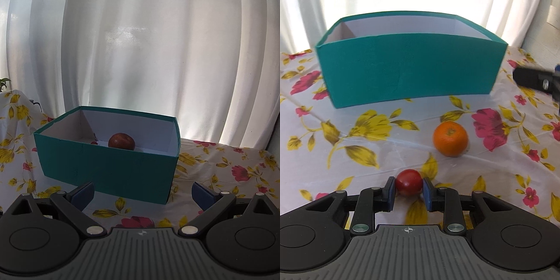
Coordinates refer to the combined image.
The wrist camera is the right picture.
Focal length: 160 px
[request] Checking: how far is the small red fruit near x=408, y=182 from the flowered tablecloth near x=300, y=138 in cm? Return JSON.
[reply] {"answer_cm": 17.5}
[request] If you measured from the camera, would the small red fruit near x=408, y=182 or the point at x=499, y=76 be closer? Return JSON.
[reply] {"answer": "small red fruit near x=408, y=182"}
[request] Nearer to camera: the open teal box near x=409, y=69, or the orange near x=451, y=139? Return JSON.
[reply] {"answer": "orange"}
